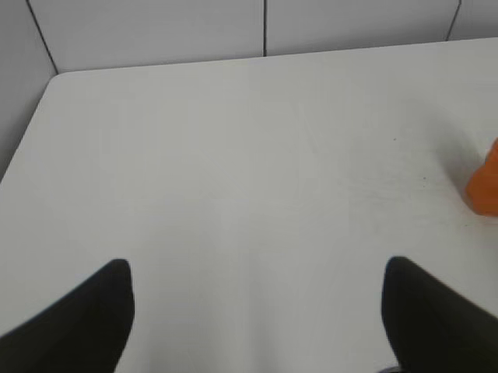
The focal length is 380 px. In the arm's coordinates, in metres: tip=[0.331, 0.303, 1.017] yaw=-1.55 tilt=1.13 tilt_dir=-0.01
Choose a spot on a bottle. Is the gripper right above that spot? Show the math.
Bottle: pixel (481, 189)
Spot straight below the gripper: below the image
Gap right in the image ≈ 0.259 m
Gap up in the image ≈ 0.222 m
Image right, in the arm's axes = (cos(yaw), sin(yaw)) = (cos(-1.55), sin(-1.55)) = (0.021, -1.000)
Image up, in the arm's axes = (-sin(yaw), cos(yaw)) = (1.000, 0.021)
Move = gap right · image right + gap up · image up = 0.259 · (0.021, -1.000) + 0.222 · (1.000, 0.021) = (0.227, -0.254) m
Goal = tip + move = (0.331, 0.303) + (0.227, -0.254) = (0.558, 0.049) m
Distance to move = √(0.227² + (-0.254)²) = 0.341 m
Lined up (within 0.02 m)? 0.341 ≥ 0.02, so no
